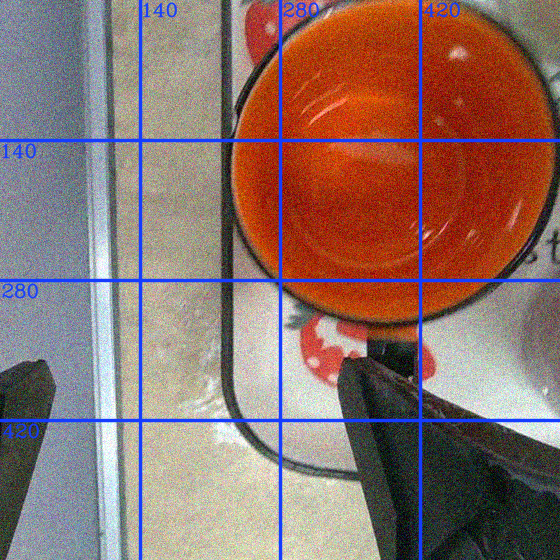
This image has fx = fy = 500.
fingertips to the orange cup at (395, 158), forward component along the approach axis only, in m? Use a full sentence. Counting only the direction the gripper points, the orange cup at (395, 158) is ahead of the jaw tips by 0.093 m.
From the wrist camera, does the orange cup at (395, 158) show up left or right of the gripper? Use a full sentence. From the hand's current position, the orange cup at (395, 158) is to the right.
